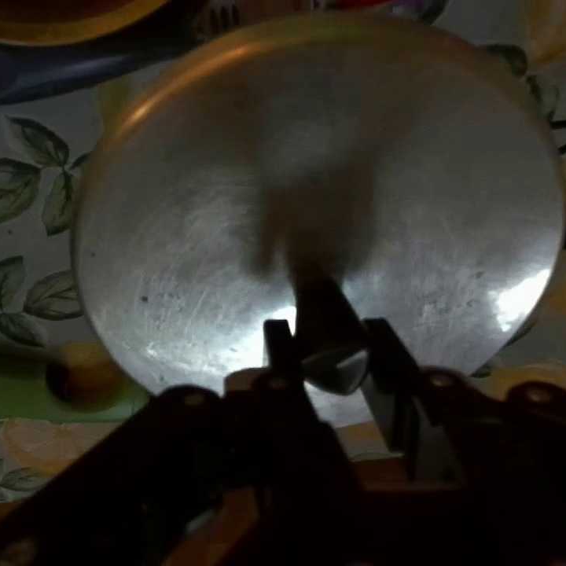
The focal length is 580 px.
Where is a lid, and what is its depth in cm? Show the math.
Pixel: (336, 146)
Endpoints: (75, 218), (562, 179)
Apparent span = √((562 - 75)² + (218 - 179)²) = 489 px
True span ≈ 13.7 cm
Distance from the camera = focal length × true span / apparent span = 580 × 13.7 / 489 = 16.2 cm
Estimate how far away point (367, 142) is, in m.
0.149
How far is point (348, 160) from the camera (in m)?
0.152
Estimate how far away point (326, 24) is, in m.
0.134
